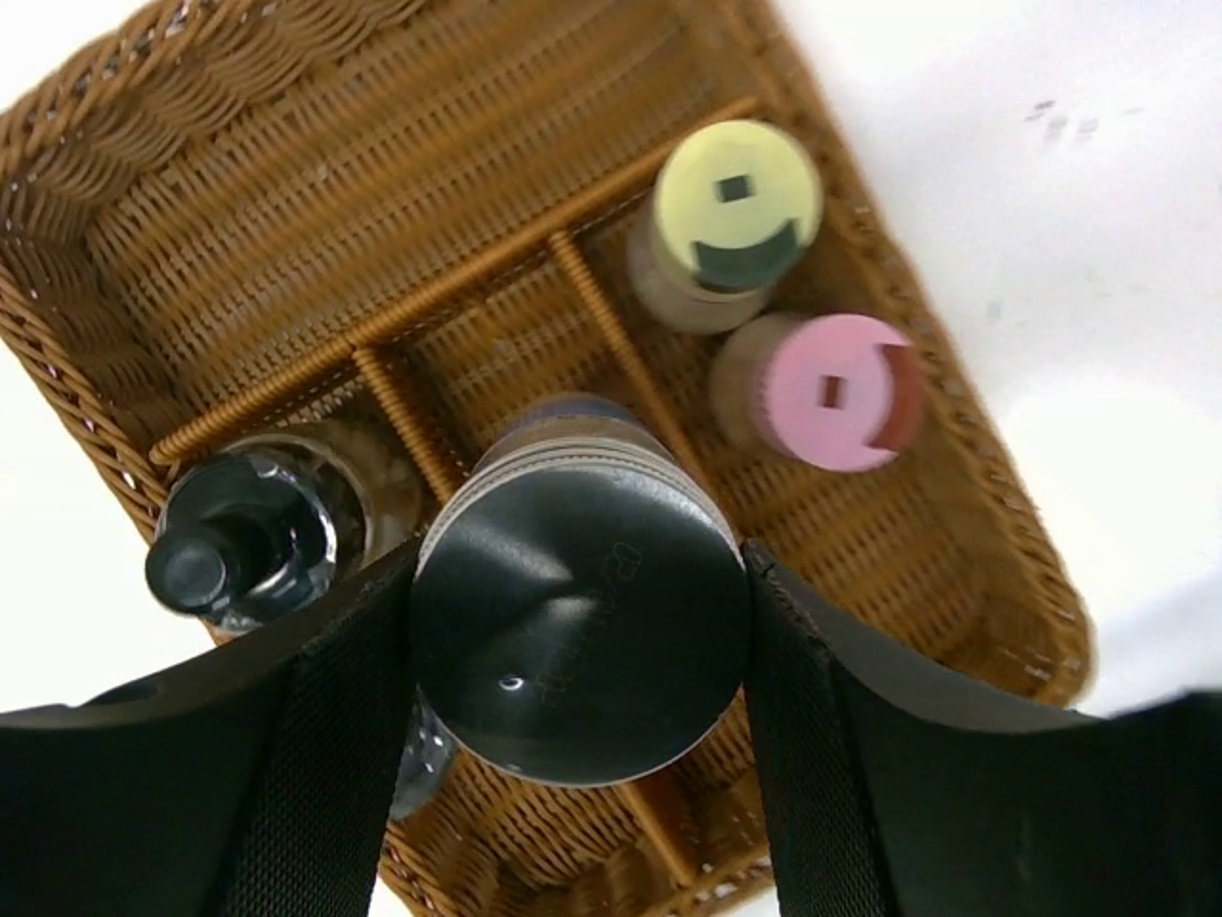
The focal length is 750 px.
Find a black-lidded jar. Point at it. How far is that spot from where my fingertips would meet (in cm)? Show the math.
Where the fingertips would meet: at (580, 549), depth ≈ 14.9 cm
Black-lidded jar: at (579, 652), depth ≈ 12.5 cm
Forward = object depth − fingertip depth = 12.5 − 14.9 = -2.4 cm
Right of the fingertips ≈ 0.1 cm
Down from the fingertips ≈ 1.5 cm
Total distance = √(forward² + right² + down²) = √((-2.4)² + 0.1² + 1.5²) = 2.8 cm
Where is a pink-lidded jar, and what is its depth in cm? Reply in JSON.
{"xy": [835, 392], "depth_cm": 22.1}
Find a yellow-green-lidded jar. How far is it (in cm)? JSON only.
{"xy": [736, 207], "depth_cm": 21.4}
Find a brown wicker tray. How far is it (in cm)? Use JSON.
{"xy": [249, 172], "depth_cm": 30.9}
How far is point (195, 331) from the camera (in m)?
0.319
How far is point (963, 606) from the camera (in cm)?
34.3
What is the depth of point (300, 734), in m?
0.088
